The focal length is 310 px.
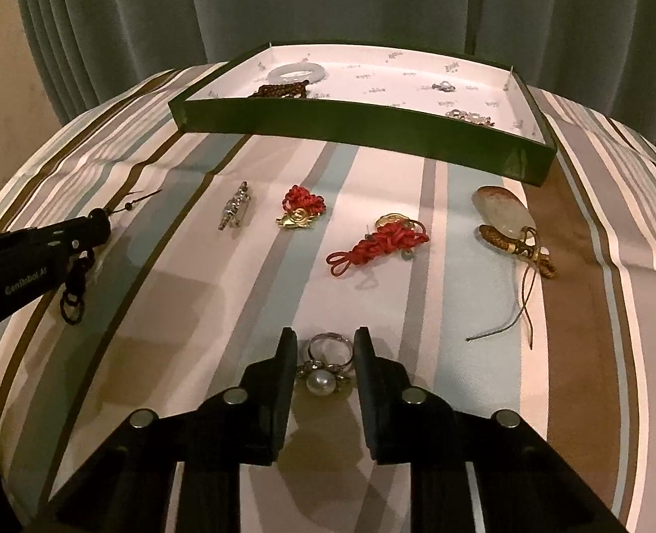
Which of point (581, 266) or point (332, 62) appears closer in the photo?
point (581, 266)

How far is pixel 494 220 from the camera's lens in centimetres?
15.5

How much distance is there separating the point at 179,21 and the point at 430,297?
90.4cm

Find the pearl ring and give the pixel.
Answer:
(325, 373)

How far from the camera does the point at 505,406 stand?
0.103 metres

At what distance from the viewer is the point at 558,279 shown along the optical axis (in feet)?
0.446

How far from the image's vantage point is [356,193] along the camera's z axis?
0.601 feet

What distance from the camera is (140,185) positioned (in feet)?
0.696

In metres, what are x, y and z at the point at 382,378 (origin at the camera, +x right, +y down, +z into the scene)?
(0.016, 0.033, 0.087)

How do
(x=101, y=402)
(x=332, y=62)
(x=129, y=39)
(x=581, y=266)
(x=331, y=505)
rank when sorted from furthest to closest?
(x=129, y=39) > (x=332, y=62) > (x=581, y=266) > (x=101, y=402) > (x=331, y=505)

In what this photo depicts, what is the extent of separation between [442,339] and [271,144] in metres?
0.189

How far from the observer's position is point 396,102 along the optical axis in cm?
26.0

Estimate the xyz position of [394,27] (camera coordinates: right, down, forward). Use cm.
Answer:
(14.2, -51.1, 50.5)

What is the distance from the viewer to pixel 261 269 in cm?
15.3

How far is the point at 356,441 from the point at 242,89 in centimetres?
36.4

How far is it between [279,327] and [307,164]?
0.121 m

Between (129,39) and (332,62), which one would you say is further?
(129,39)

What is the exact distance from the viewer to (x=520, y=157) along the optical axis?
0.170 meters
